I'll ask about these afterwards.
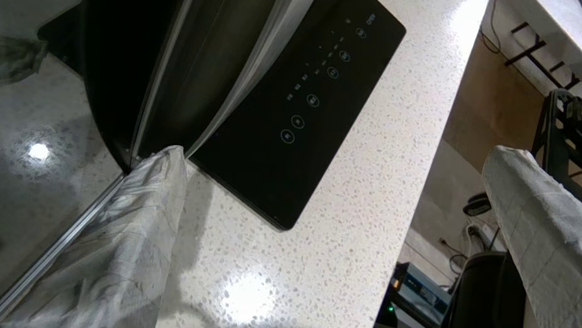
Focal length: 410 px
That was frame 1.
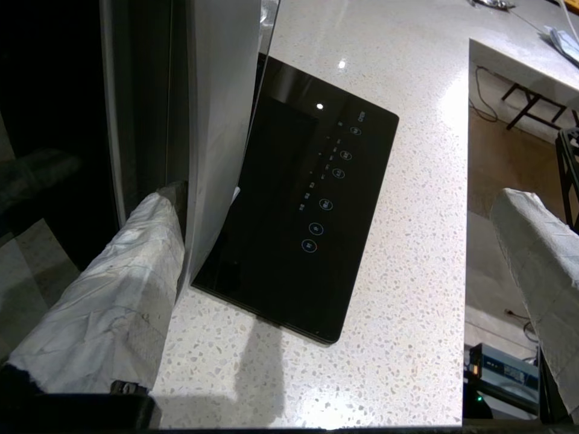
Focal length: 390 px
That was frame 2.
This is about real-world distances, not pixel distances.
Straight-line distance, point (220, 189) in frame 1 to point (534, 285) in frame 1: 9.1 in.
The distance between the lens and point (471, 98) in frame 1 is 78.1 in.
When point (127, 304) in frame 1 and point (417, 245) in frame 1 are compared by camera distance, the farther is point (417, 245) in frame 1.
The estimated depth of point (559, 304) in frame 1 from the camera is 3.3 in.
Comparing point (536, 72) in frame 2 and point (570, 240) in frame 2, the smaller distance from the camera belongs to point (570, 240) in frame 2.
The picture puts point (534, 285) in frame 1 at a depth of 3.6 in.
